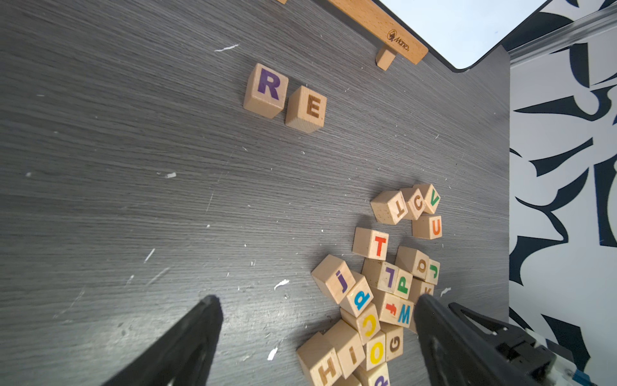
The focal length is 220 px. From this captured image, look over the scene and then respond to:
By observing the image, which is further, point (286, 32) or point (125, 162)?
point (286, 32)

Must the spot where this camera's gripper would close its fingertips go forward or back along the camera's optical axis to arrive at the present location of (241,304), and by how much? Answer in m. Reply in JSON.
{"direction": "forward", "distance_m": 0.099}

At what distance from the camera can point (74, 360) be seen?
139 millimetres

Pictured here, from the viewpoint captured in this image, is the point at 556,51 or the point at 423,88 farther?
the point at 556,51

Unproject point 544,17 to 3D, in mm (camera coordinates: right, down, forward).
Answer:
(596, -407, 550)

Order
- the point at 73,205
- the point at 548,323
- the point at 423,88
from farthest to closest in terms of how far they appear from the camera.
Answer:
the point at 548,323 → the point at 423,88 → the point at 73,205

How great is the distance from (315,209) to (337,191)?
0.04 meters

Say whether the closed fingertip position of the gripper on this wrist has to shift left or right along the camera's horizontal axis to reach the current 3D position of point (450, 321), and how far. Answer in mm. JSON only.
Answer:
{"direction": "right", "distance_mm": 48}

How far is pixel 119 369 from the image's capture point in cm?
15.0

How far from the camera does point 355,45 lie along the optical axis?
0.28 m

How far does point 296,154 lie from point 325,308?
162 mm

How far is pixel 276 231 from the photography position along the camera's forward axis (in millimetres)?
215

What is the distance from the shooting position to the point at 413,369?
31.4 centimetres

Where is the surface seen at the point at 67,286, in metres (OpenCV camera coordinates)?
(-0.158, 0.060, 0.138)

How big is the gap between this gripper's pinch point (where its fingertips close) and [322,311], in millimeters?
163

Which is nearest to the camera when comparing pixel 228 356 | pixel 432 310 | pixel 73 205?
pixel 432 310

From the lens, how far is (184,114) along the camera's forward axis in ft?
0.58

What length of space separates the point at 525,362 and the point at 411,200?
0.19 m

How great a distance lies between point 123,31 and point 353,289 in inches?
11.17

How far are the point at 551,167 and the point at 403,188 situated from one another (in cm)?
52.6

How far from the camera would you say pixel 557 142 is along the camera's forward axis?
53.8cm

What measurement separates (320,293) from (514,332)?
232 mm

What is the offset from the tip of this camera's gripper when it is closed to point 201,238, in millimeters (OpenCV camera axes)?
(-92, -10, 84)

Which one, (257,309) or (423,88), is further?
(423,88)

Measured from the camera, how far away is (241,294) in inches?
7.66

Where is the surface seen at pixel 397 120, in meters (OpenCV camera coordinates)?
(0.127, -0.092, 0.322)

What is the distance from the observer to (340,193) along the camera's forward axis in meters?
0.26
